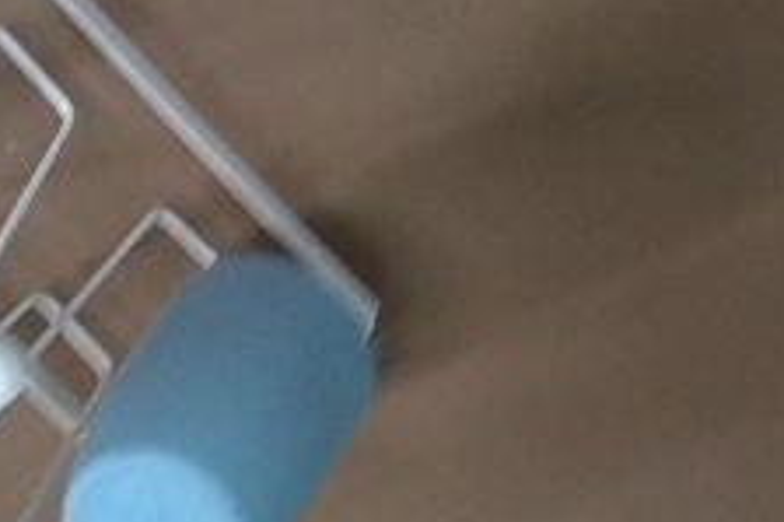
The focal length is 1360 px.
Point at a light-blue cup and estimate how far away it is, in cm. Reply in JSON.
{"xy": [236, 401], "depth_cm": 40.1}
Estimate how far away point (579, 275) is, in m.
0.514
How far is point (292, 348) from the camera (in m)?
0.446
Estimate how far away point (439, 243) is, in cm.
51.4
